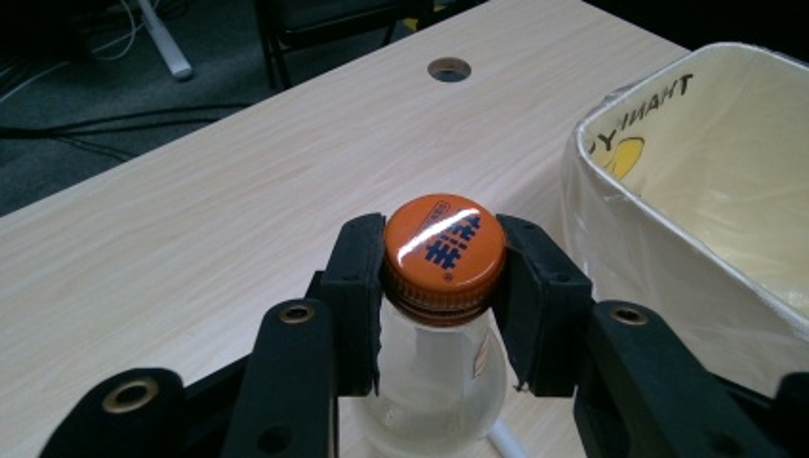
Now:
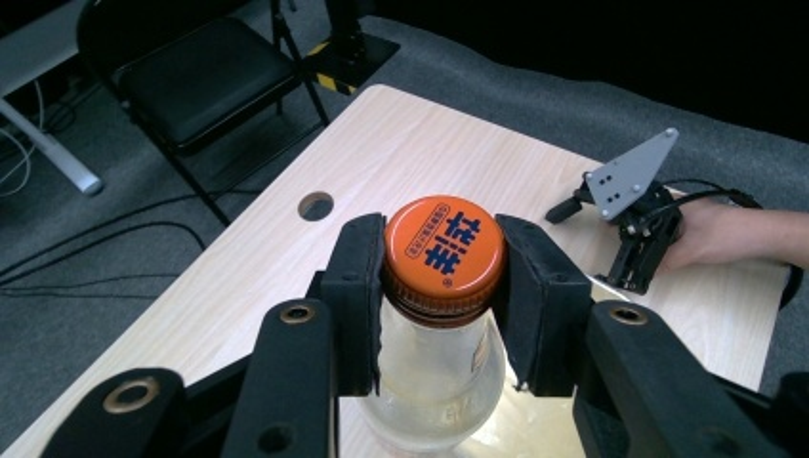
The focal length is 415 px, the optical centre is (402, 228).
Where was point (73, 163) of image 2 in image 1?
[173, 48]
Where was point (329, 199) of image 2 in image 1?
[464, 69]
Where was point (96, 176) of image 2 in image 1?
[189, 65]
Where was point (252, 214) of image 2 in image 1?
[374, 60]
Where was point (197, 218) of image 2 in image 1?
hidden
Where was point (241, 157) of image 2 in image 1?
hidden
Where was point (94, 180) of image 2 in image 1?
[186, 67]
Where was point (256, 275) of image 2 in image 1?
[365, 114]
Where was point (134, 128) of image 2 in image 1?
[237, 34]
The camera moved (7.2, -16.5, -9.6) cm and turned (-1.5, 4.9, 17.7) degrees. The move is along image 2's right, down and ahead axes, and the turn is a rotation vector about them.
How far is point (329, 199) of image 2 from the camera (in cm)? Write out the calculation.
In image 1: (464, 69)
Lens distortion: small
Without the rotation = (464, 69) rotated by (1.5, -4.9, -17.7) degrees = (376, 51)
Parallax in y = 51 - 199 = -148 px
Pixels from centre = 51 - 228 = -177 px
Depth = (focal length * move down - pixels from centre * move ahead) / parallax = (415 * (-16.5) - (-177) * (-9.6)) / (-148) = (-6847.5 - 1699.2) / (-148) = -8546.7 / (-148) = 57.7 cm
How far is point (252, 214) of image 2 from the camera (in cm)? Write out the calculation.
In image 1: (374, 60)
Lens distortion: small
Without the rotation = (374, 60) rotated by (1.5, -4.9, -17.7) degrees = (285, 67)
Parallax in y = 67 - 214 = -147 px
Pixels from centre = 67 - 228 = -161 px
Depth = (focal length * move down - pixels from centre * move ahead) / parallax = (415 * (-16.5) - (-161) * (-9.6)) / (-147) = (-6847.5 - 1545.6) / (-147) = -8393.1 / (-147) = 57.1 cm
